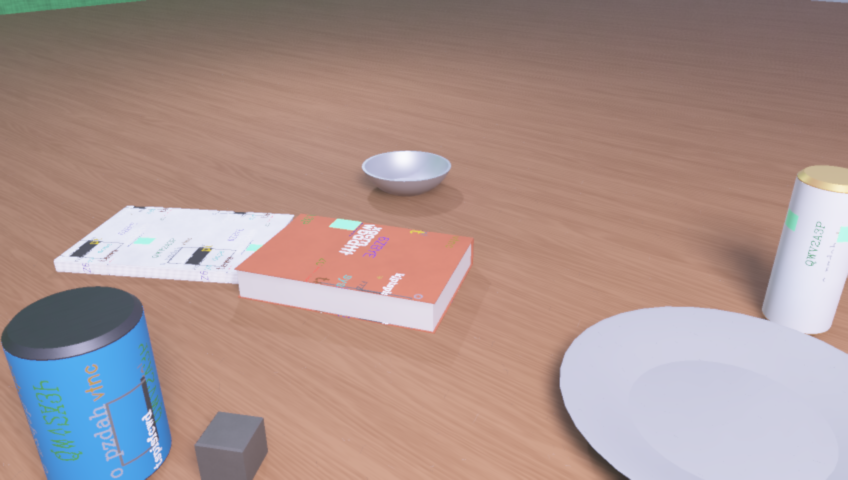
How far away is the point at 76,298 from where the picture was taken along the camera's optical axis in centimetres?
39.9

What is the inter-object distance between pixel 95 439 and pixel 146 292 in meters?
0.260

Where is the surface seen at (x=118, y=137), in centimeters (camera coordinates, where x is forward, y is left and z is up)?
(104.9, 48.1, 16.1)

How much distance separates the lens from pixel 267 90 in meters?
1.326

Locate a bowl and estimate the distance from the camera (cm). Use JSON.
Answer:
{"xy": [406, 170], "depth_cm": 88.3}

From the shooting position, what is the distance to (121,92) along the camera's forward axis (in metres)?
1.312

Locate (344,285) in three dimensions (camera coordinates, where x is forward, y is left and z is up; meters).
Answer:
(0.572, 0.068, -0.039)

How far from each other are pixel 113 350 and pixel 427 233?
351 millimetres

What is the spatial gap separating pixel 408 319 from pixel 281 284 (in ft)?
0.393

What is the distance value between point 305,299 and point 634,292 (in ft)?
0.991

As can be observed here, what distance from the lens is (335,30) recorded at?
2001mm

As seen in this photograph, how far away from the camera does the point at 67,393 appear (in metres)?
0.362

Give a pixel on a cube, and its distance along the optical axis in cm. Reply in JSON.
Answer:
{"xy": [231, 447], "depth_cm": 39.7}

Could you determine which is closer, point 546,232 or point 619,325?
point 619,325

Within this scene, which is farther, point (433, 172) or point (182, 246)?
point (433, 172)

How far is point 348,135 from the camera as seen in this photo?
105.8cm

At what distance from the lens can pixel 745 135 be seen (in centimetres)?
105.6

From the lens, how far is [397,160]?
2.901ft

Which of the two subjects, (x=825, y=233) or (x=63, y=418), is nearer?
(x=63, y=418)
